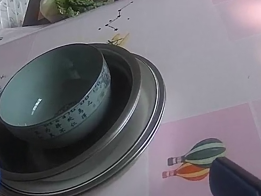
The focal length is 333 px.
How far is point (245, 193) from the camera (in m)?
0.095
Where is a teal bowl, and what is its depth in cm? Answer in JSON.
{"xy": [57, 98], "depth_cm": 35.7}
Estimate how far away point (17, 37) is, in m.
0.687
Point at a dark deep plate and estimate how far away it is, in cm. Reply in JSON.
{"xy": [125, 118], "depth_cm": 25.4}
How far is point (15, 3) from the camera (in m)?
1.136
